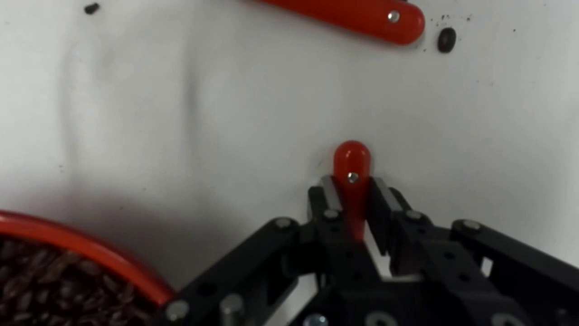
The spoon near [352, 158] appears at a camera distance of 16.0cm.
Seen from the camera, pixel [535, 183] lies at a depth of 18.8cm.
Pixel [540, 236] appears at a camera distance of 19.7cm.
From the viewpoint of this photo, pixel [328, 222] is 12.3cm away.
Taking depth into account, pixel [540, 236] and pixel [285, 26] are 19.0cm apart.
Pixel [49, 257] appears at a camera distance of 14.3cm.
